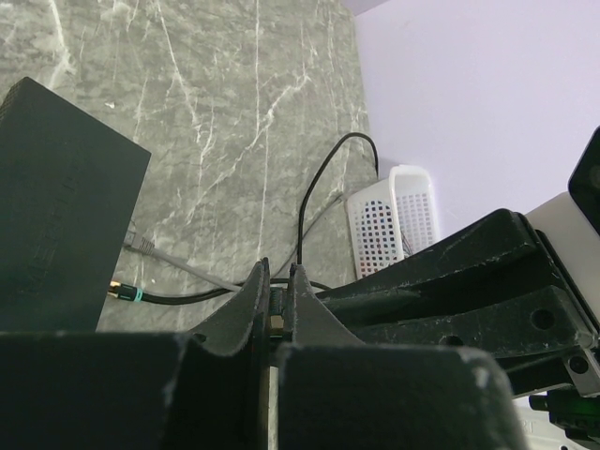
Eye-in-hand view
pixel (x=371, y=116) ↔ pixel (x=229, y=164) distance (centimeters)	51.2
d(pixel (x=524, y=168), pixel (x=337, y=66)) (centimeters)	40.8
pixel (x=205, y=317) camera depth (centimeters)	37.7
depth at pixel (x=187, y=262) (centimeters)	36.6
